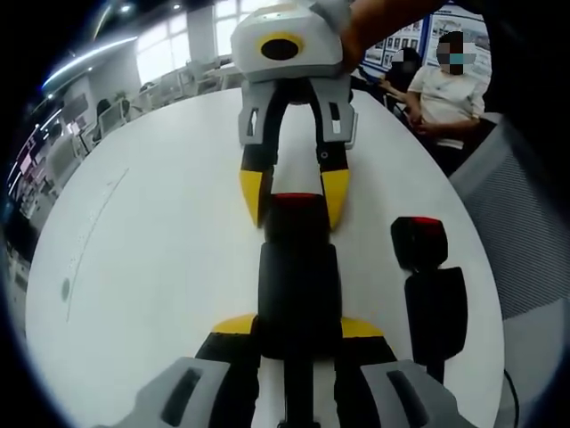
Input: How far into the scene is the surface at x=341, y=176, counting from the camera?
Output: Approximately 5.4in.
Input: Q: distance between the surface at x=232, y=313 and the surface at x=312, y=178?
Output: Approximately 6.3in.
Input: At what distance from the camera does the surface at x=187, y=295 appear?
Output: Approximately 5.1in.
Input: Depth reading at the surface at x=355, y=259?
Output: Approximately 5.9in.
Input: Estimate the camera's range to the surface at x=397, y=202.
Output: Approximately 7.5in.
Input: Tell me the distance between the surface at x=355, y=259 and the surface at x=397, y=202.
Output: Approximately 3.7in.
